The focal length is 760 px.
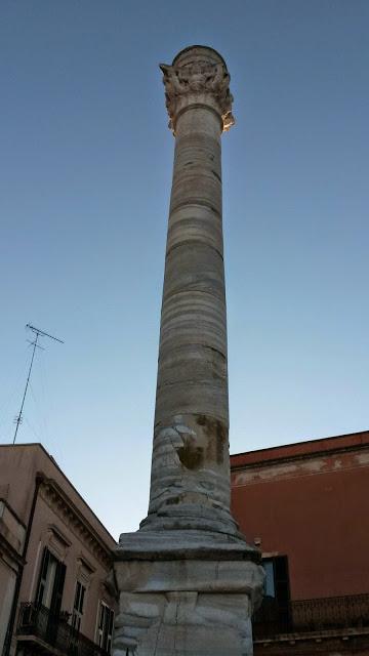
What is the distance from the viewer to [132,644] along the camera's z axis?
616cm

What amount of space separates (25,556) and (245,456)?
23.4ft

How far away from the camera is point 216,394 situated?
330 inches

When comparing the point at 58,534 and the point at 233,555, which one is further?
the point at 58,534

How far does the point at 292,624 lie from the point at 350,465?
4328 mm

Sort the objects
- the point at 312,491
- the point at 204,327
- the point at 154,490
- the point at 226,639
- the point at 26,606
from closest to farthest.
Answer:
the point at 226,639 → the point at 154,490 → the point at 204,327 → the point at 26,606 → the point at 312,491

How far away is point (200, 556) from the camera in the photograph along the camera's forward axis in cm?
653

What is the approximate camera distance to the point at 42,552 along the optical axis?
17453mm

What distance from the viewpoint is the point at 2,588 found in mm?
15266

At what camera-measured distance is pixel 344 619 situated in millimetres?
16938

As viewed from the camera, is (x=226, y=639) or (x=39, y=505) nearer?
(x=226, y=639)

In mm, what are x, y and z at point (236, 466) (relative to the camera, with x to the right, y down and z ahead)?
(1431, 3841, 20891)

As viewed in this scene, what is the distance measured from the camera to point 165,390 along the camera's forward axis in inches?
335

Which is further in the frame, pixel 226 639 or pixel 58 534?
pixel 58 534

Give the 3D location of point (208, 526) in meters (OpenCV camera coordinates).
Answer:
(0.22, 1.83, 6.95)

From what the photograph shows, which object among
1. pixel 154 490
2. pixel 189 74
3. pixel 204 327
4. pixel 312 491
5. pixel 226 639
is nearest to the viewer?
pixel 226 639

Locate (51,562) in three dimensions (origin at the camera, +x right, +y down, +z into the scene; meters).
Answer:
(-3.17, 5.59, 18.03)

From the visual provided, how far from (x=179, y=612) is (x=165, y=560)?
18.1 inches

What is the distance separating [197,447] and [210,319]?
6.21 feet

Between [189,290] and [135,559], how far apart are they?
3783mm

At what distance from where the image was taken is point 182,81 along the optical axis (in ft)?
41.9

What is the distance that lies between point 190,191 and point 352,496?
1117cm

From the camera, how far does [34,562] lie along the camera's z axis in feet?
55.6
